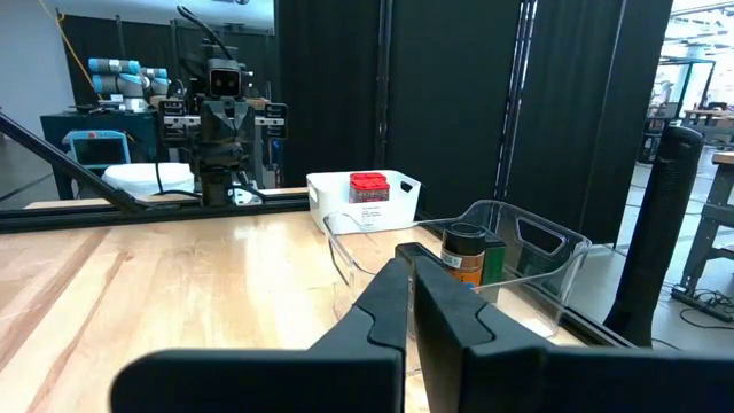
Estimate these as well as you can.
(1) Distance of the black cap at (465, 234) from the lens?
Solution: The depth is 38.0 cm.
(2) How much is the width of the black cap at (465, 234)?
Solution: Around 4.1 cm, I'd say.
